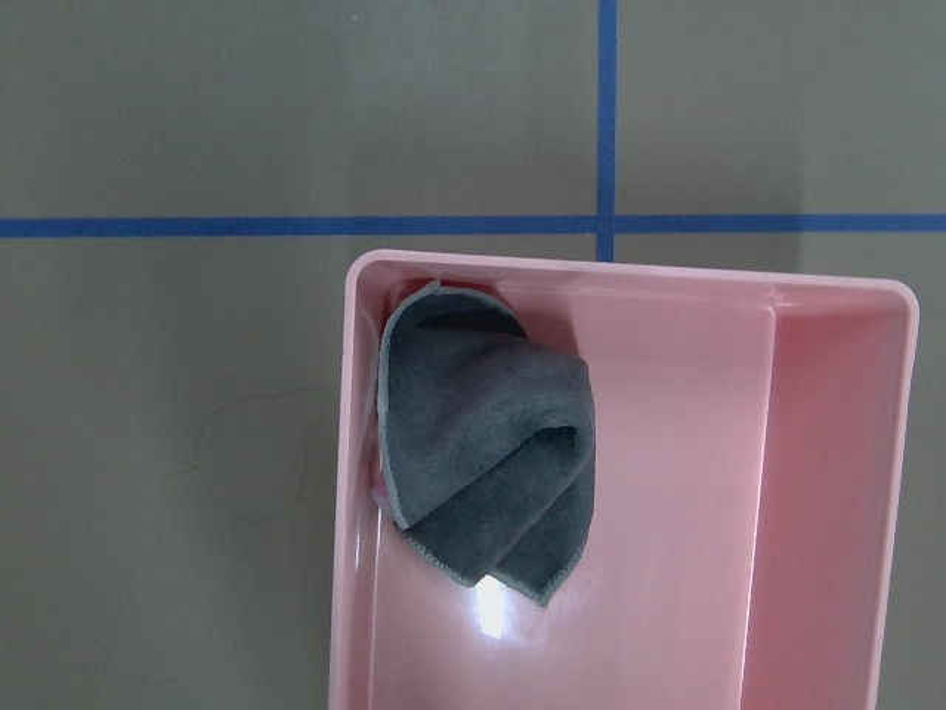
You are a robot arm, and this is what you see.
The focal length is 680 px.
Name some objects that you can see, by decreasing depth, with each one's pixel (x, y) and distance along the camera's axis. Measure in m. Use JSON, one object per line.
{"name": "pink plastic bin", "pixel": [751, 426], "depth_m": 0.397}
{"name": "dark gray cloth", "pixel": [487, 429], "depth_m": 0.331}

